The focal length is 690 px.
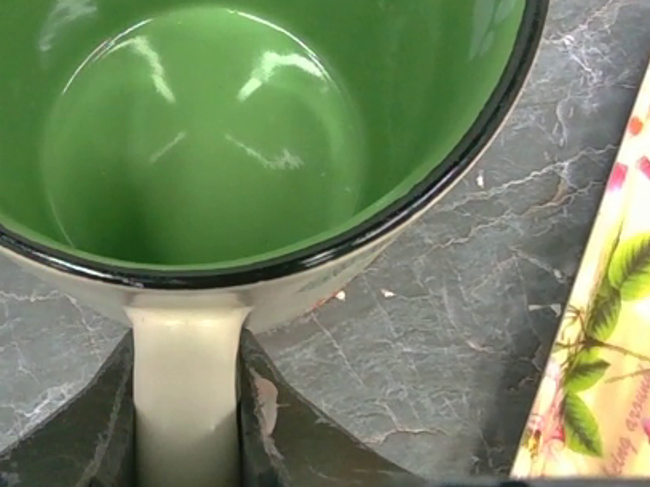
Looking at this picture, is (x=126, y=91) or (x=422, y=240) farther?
(x=422, y=240)

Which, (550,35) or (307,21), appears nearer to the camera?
(307,21)

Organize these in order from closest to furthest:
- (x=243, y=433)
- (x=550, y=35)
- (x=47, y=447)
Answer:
(x=47, y=447) → (x=243, y=433) → (x=550, y=35)

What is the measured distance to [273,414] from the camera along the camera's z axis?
99 mm

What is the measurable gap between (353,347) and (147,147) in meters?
0.082

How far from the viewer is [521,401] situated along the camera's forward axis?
203 millimetres

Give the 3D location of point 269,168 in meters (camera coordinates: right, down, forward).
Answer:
(-0.015, -0.019, 0.176)

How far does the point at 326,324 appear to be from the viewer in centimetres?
20.6

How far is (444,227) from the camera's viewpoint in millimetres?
216

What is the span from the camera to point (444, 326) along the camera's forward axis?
0.208 meters

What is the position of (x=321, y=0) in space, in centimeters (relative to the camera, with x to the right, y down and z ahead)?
(-0.1, -5.8, 16.9)

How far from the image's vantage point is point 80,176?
167 mm

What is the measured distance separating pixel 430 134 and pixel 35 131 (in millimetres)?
95

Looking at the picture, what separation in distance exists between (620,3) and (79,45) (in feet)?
0.569

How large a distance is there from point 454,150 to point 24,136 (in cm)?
10.6

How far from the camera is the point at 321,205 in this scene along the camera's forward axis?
17.3 centimetres

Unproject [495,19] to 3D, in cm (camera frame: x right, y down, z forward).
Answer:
(2.5, -3.4, 11.1)

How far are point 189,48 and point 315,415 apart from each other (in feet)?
0.379

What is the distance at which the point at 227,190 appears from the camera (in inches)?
6.81

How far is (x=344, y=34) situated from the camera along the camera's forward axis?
0.558 feet

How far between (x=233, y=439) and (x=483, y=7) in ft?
0.257

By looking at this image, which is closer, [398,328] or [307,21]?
[307,21]

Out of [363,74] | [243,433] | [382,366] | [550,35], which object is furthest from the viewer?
[550,35]
